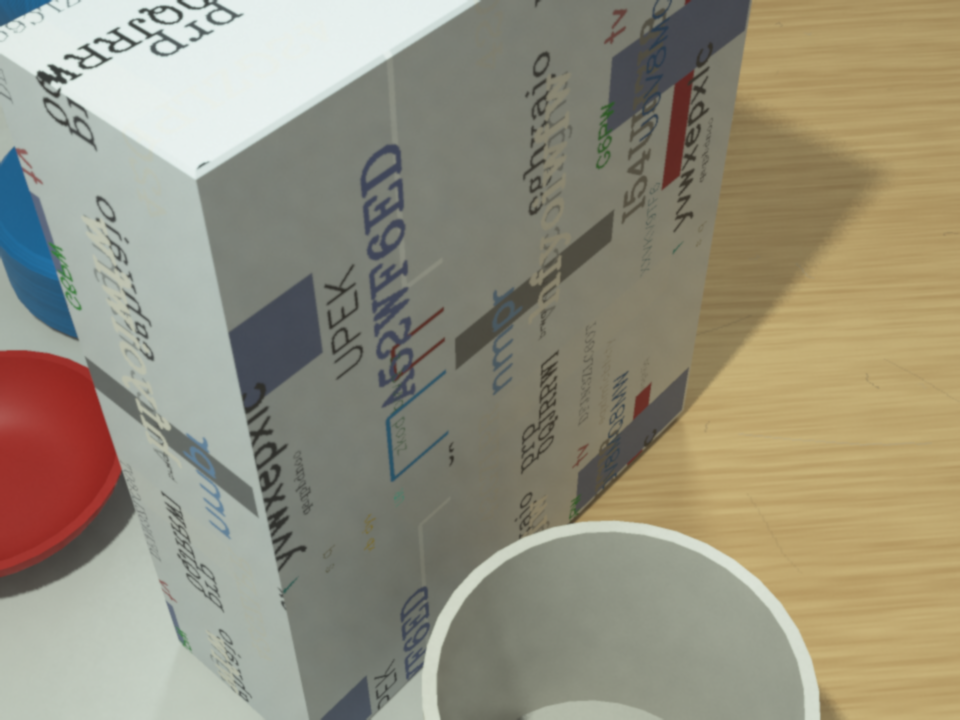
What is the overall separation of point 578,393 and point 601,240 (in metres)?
0.053

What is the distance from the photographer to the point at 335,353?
0.836ft

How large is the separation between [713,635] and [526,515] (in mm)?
76

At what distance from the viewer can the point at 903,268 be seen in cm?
48.1

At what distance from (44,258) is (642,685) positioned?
236 mm

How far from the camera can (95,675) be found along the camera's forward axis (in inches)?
14.46

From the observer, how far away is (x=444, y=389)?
0.296m

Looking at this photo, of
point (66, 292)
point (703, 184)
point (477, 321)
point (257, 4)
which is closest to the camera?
point (257, 4)

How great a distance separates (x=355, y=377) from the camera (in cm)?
26.5

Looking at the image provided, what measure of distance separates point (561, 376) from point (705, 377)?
0.383ft

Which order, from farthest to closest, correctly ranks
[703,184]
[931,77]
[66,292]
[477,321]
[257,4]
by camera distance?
[931,77], [703,184], [477,321], [66,292], [257,4]

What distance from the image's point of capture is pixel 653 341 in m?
0.380

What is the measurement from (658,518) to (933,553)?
8.2cm

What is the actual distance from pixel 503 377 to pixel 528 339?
11 millimetres

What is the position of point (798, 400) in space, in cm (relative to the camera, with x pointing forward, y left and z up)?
(43.8, -10.6, -1.3)

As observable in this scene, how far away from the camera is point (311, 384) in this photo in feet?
0.832

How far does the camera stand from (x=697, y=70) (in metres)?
0.315

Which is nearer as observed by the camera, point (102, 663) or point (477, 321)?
point (477, 321)

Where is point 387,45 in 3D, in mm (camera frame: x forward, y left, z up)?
(223, 16, 53)

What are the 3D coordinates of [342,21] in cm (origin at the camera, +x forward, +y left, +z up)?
(22.8, 2.4, 5.9)

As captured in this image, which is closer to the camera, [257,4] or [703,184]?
[257,4]

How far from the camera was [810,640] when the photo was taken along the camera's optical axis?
0.377 meters

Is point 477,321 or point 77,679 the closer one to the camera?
point 477,321
